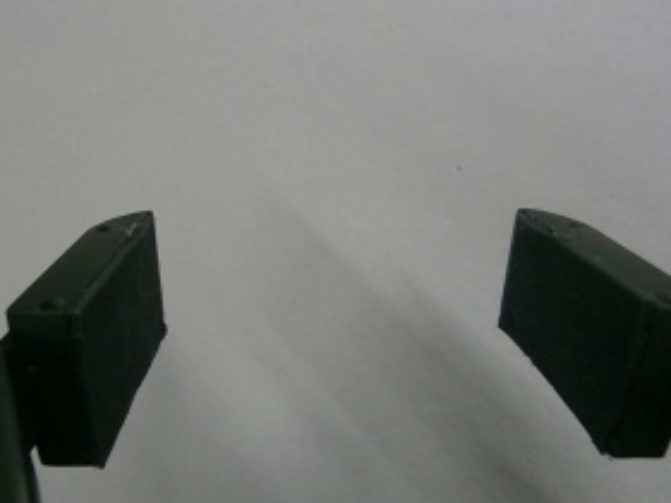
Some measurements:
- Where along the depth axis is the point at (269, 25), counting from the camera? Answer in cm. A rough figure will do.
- Roughly 19 cm.
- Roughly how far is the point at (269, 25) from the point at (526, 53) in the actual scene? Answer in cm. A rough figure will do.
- About 9 cm apart.
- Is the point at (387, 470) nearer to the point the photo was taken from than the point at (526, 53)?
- Yes.
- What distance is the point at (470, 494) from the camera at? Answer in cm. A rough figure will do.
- Its depth is about 11 cm.
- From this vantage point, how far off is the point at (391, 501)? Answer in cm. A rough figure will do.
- It's about 11 cm away.
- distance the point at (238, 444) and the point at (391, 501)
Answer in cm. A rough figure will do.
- Around 4 cm.
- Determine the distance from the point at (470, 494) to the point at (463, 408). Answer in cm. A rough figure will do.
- Best guess: 2 cm.
